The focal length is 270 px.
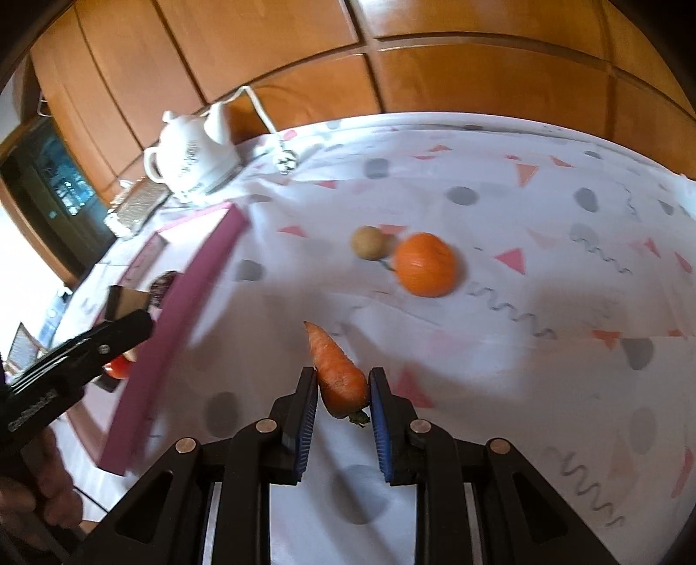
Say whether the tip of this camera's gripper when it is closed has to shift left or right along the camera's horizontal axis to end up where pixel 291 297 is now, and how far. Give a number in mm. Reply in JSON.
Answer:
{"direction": "left", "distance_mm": 37}

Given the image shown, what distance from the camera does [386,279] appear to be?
178 millimetres

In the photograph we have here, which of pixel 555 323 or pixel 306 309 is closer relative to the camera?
pixel 555 323

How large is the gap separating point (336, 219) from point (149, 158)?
47.6 centimetres

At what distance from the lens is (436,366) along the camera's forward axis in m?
0.133

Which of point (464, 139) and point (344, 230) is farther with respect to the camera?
point (464, 139)

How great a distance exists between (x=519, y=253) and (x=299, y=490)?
204mm

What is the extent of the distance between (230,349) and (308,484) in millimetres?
106

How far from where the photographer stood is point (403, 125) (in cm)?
32.5

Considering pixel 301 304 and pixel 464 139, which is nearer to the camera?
pixel 301 304

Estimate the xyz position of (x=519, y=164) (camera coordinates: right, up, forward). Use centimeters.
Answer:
(19.2, 15.1, 21.3)

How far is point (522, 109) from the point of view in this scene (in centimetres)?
24.0

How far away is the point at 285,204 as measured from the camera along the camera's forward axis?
0.885ft

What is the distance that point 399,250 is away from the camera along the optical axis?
15.9cm

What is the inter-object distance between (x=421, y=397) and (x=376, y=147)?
31.4cm

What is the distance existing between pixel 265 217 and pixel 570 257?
28.3 centimetres

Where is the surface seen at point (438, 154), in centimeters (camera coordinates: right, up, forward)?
(10.8, 16.7, 25.3)

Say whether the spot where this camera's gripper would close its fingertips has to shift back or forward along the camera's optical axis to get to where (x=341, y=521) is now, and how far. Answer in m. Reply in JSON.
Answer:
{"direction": "back", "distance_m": 0.036}

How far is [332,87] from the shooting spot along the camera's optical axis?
33.2 cm

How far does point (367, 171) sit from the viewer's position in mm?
268

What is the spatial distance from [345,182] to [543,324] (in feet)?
0.772

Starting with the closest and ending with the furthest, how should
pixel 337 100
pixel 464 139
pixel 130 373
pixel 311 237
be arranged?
pixel 130 373
pixel 311 237
pixel 464 139
pixel 337 100

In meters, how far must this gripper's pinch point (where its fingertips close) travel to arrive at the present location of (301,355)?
0.038

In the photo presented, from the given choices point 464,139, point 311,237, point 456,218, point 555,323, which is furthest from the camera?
point 464,139

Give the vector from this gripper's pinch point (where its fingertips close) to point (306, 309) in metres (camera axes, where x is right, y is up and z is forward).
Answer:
(-0.024, 0.032, 0.049)

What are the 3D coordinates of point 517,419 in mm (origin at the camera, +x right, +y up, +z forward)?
(86, -57, 101)

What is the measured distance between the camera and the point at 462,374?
125 millimetres
